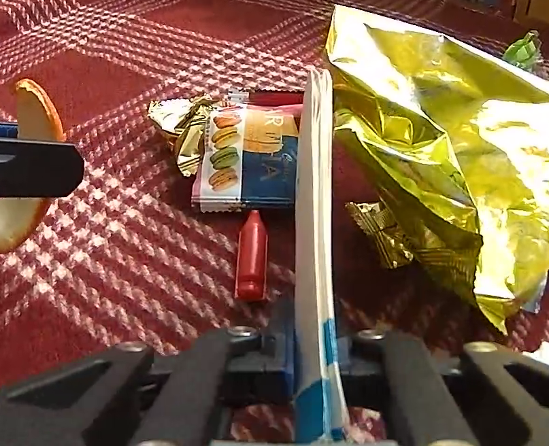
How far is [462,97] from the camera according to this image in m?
0.223

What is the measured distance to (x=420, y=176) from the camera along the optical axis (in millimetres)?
179

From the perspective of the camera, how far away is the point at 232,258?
0.219 m

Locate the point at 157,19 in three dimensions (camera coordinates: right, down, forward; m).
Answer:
(-0.106, -0.178, 0.415)

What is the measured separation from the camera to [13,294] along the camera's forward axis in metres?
0.201

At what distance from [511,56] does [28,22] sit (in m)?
0.425

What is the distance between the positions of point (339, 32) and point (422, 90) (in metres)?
0.049

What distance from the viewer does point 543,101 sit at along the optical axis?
21.4 cm

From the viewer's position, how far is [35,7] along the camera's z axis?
43.0cm

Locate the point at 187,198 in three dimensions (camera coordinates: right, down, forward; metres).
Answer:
(-0.043, -0.012, 0.245)

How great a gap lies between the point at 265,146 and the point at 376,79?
6.0 centimetres

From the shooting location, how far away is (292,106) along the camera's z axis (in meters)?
0.253

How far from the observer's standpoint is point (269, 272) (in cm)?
21.4

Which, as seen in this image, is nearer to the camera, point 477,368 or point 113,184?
point 477,368

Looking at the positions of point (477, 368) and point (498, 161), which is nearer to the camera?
point (477, 368)

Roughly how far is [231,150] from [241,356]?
5.87 inches

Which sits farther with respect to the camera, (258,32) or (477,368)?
(258,32)
